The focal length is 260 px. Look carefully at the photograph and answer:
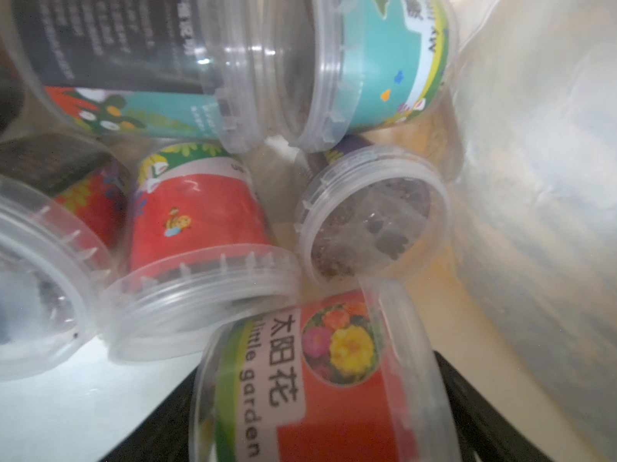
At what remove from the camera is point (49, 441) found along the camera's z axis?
0.131 meters

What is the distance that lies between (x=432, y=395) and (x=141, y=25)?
125 mm

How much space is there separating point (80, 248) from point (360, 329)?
9.1cm

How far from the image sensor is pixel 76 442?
13.3cm

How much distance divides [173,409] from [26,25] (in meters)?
0.105

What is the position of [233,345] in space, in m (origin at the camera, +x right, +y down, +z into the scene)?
(-0.022, 0.032, 0.080)

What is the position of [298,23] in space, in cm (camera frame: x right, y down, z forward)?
(-0.3, -6.2, 8.2)

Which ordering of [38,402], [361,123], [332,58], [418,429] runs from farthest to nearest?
[38,402]
[361,123]
[332,58]
[418,429]

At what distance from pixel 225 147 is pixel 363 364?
9.1 cm

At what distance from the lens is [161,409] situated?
7.3cm

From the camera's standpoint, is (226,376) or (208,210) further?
(208,210)

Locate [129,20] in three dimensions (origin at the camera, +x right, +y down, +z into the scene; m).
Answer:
(-0.051, -0.056, 0.076)

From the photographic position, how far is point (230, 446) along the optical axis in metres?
0.065

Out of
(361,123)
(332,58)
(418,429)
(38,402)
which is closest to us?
(418,429)

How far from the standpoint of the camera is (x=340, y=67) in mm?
83

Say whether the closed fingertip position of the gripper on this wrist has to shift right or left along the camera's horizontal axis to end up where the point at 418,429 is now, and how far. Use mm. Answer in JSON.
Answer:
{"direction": "right", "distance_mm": 20}

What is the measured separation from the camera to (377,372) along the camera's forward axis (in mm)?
67

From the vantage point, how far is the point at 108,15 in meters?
0.075

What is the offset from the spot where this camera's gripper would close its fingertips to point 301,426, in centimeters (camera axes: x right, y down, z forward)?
(-0.8, -0.4, -3.2)

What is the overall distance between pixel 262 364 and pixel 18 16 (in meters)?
0.109

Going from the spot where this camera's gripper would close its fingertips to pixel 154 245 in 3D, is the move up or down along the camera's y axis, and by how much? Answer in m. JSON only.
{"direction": "up", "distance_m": 0.044}

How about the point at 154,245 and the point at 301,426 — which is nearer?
the point at 301,426

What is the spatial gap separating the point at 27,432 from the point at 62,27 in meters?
0.161

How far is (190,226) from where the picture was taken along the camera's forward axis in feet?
0.312

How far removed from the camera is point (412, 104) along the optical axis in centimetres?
10.0

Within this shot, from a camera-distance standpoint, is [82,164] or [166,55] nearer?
[166,55]

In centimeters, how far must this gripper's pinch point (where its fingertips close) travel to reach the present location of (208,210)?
7.0
